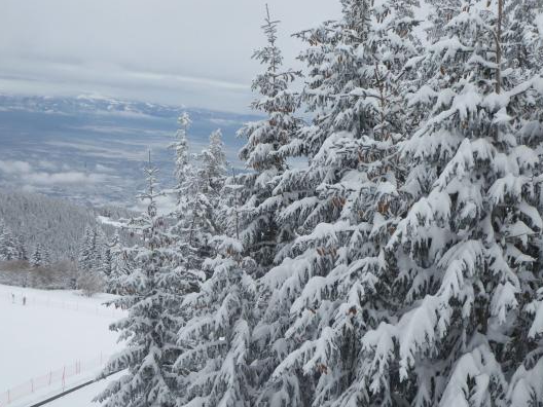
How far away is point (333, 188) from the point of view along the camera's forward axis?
8851 millimetres

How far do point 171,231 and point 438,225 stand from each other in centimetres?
1524

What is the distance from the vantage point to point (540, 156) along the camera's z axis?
7.51 m

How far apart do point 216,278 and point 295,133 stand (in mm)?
4454

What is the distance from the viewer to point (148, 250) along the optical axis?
694 inches

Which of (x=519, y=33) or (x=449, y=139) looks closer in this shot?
(x=449, y=139)

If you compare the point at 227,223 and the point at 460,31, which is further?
the point at 227,223

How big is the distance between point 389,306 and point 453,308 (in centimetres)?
234

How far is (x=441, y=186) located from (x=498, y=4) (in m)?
2.92

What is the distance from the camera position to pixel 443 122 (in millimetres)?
7034

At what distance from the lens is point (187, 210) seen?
1985cm

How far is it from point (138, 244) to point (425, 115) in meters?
14.1

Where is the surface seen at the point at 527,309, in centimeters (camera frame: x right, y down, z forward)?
(327, 136, 631)

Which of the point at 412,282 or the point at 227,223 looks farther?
the point at 227,223

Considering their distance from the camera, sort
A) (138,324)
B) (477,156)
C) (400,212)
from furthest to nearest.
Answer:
1. (138,324)
2. (400,212)
3. (477,156)

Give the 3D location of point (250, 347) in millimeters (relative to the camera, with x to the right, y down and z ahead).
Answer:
(-543, 3721, 12845)

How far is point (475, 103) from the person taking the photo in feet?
21.5

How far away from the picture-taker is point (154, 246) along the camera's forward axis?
17885 mm

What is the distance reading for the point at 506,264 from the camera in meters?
6.72

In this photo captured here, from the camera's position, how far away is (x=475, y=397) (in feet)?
21.2

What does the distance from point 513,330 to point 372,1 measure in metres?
7.38

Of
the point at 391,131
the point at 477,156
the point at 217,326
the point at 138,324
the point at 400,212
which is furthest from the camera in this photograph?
the point at 138,324

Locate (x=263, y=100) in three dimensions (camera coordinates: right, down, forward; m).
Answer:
(-0.20, -2.73, 13.18)
